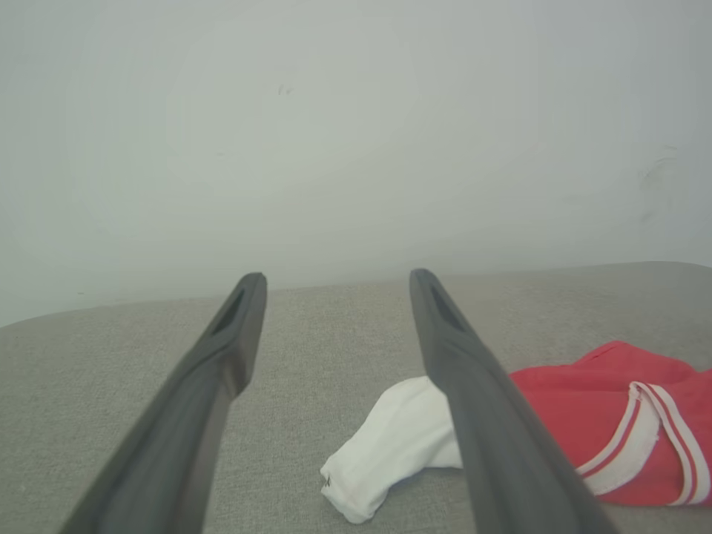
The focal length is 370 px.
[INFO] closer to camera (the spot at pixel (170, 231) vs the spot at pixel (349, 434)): The spot at pixel (349, 434).
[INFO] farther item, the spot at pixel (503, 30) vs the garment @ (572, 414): The spot at pixel (503, 30).
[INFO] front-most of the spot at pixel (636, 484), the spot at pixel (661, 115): The spot at pixel (636, 484).
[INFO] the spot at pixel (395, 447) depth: 24 cm.
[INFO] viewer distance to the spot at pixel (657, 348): 37 cm.
